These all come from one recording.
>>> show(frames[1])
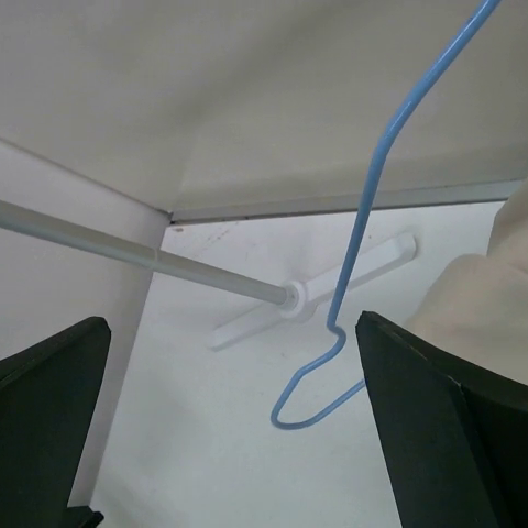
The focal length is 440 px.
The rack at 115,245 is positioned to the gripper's left.
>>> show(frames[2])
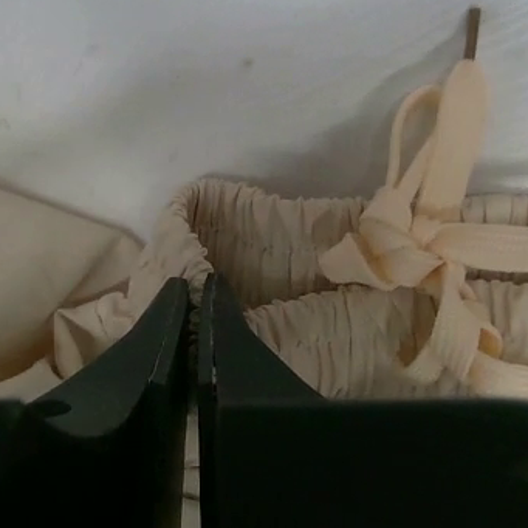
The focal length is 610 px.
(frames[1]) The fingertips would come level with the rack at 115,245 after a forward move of 19.7 cm.
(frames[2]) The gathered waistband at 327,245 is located 4.0 cm from the end effector's fingertips.
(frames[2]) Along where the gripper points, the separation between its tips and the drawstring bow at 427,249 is 0.8 cm.
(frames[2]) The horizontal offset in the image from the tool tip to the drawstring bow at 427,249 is 5.6 cm right.
